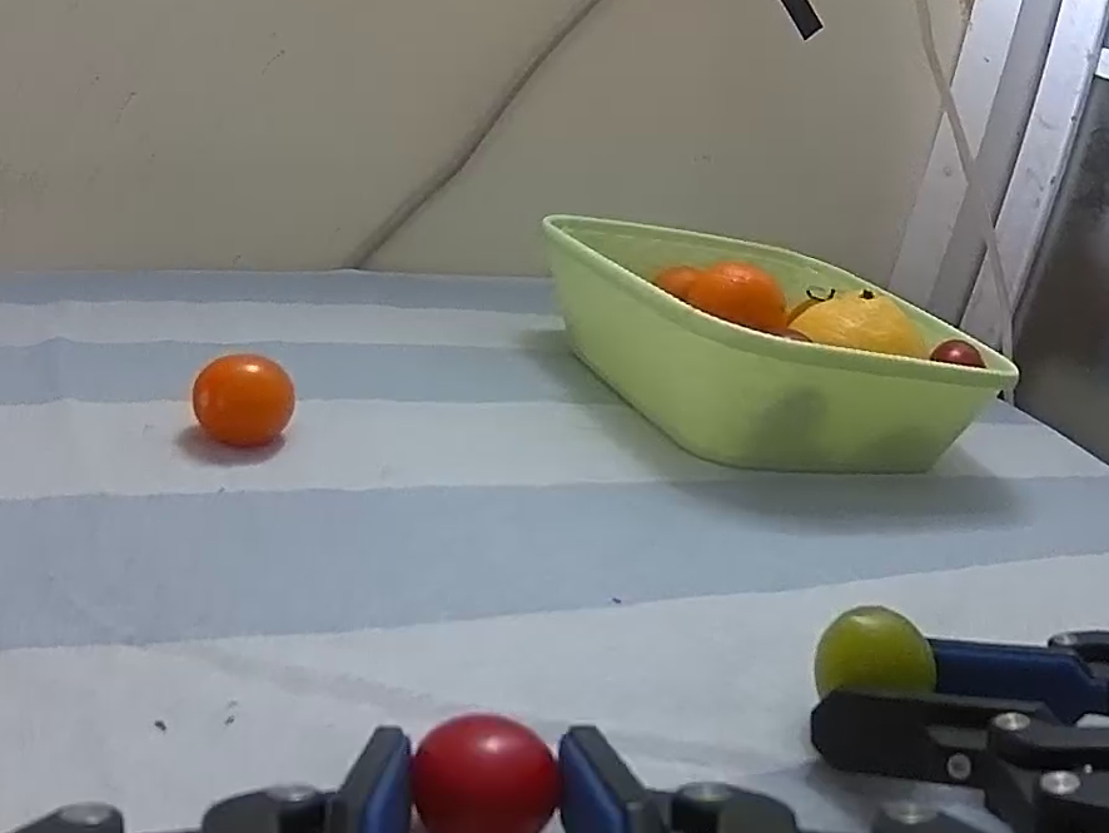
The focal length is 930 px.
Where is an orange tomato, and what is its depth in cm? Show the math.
Pixel: (242, 398)
Endpoints: (192, 400), (294, 400)
Span in the image = 294 - 192 = 102 px
Real span ≈ 3.1 cm
Depth = focal length × real span / span in the image = 930 × 3.1 / 102 = 28.3 cm
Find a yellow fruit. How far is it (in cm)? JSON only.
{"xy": [868, 318], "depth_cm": 34.3}
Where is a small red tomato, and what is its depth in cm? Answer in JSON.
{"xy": [486, 777], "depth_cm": 14.5}
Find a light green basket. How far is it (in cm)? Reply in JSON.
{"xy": [742, 398], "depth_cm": 31.1}
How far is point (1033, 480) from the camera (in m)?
0.400
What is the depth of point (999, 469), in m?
0.402
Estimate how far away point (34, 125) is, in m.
0.388
